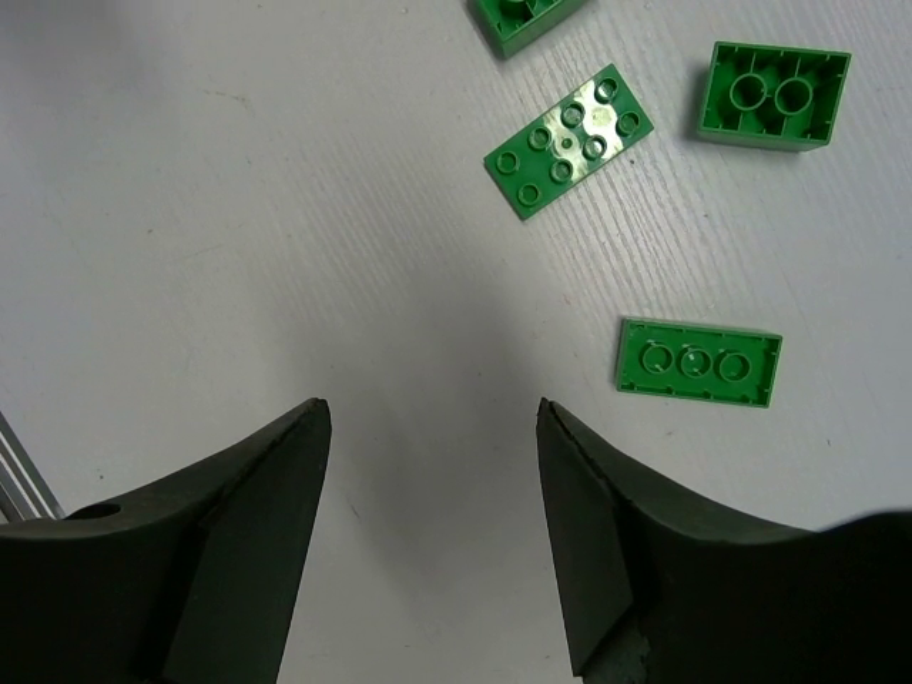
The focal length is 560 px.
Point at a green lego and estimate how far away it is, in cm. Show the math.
Location: (670, 359)
Opposite edges: (618, 354), (774, 371)
Size in pixels = √((774 − 618)² + (371 − 354)²) = 157 px
Physical size ≈ 6.5 cm
Distance from the camera = focal length × physical size / size in pixels = 560 × 6.5 / 157 = 23.2 cm
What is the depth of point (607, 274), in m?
0.246
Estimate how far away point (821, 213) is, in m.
0.229
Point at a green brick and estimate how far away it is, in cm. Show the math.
Location: (771, 96)
Opposite edges: (707, 91), (838, 103)
Size in pixels = √((838 − 707)² + (103 − 91)²) = 132 px
Physical size ≈ 4.5 cm
Distance from the camera = focal length × physical size / size in pixels = 560 × 4.5 / 132 = 19.1 cm
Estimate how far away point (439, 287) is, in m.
0.257
